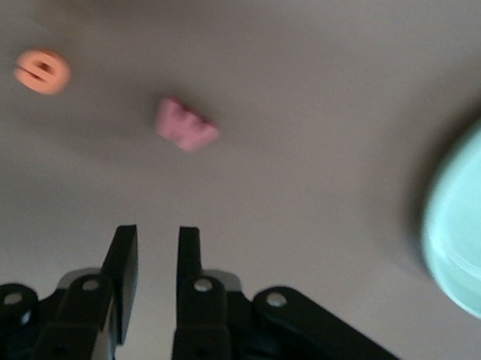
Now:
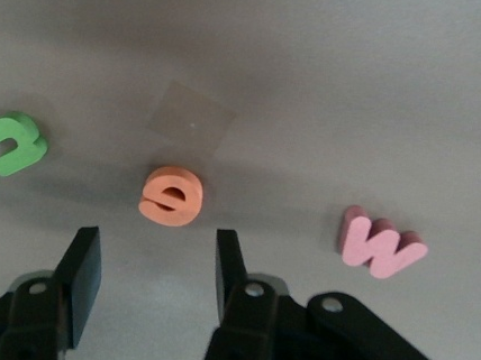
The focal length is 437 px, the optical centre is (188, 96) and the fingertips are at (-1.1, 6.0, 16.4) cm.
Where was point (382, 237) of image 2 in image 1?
[188, 119]
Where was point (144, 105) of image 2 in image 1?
[28, 2]
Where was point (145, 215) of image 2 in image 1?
[20, 80]
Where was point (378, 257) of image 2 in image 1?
[184, 134]
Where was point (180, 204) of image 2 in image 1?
[47, 76]
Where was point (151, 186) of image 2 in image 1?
[27, 60]
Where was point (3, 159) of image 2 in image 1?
out of view
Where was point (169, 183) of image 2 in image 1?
[41, 59]
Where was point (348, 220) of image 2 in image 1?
[164, 104]
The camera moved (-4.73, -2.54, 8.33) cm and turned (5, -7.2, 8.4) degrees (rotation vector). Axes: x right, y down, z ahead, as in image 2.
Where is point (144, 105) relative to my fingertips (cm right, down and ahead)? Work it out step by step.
Match in image 1: (28, 2)
Lens distortion: small
Corrected for the turn = (28, 2) rotated by (-5, 7.2, -8.4) degrees = (81, 63)
Parallax in x = 81 - 144 = -63 px
Pixels from centre = 81 - 188 = -107 px
Depth = (focal length * move right - pixels from centre * move ahead) / parallax = (437 * (-4.73) - (-107) * 8.33) / (-63) = (-2067.01 - (-891.31)) / (-63) = -1175.7 / (-63) = 18.7 cm
Right of the camera = (x - centre x) * depth / focal length = (144 - 188) * 18.7 / 437 = -1.9 cm
Down from the camera = (y - centre y) * depth / focal length = (105 - 96) * 18.7 / 437 = 0.4 cm
Offset = (right, down, depth) - fingertips = (-1.9, 0.4, 18.7) - (-1.1, 6.0, 16.4) = (-0.8, -5.6, 2.3) cm
Would closing now pinch that exact spot? no
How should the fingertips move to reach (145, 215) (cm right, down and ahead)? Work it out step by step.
Match in image 1: (20, 80)
Lens distortion: small
Corrected for the turn = (20, 80) rotated by (-5, 7.2, -8.4) degrees = (82, 138)
Parallax in y = 138 - 215 = -77 px
Pixels from centre = 138 - 96 = 42 px
Depth = (focal length * move down - pixels from centre * move ahead) / parallax = (437 * (-2.54) - 42 * 8.33) / (-77) = (-1109.98 - 349.86) / (-77) = -1459.84 / (-77) = 19.0 cm
Right of the camera = (x - centre x) * depth / focal length = (145 - 188) * 19.0 / 437 = -1.9 cm
Down from the camera = (y - centre y) * depth / focal length = (215 - 96) * 19.0 / 437 = 5.2 cm
Offset = (right, down, depth) - fingertips = (-1.9, 5.2, 19.0) - (-1.1, 6.0, 16.4) = (-0.8, -0.8, 2.6) cm
Would closing now pinch that exact spot? no
